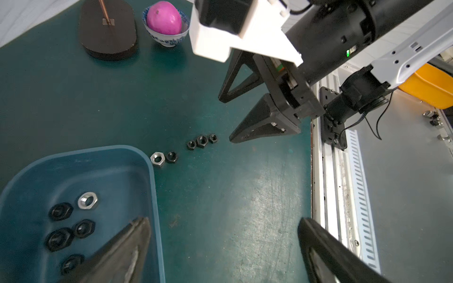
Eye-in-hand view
In the tool frame, the up-or-down offset from the tool line to the dark nut at (84, 227) is 0.124 metres down.
Compared with the jaws, the black nut at (59, 240) is off to the left.
To face the black nut at (59, 240) head-on, the arm should shift in its camera frame down.
The separation between the fingertips and the silver nut at (158, 157) measures 0.240 metres.
The off-center distance of the dark nut at (84, 227) from the gripper centerline is 0.202 metres left.
In the gripper's forward direction, the gap from the tips to the black nut at (59, 240) measures 0.071 metres.
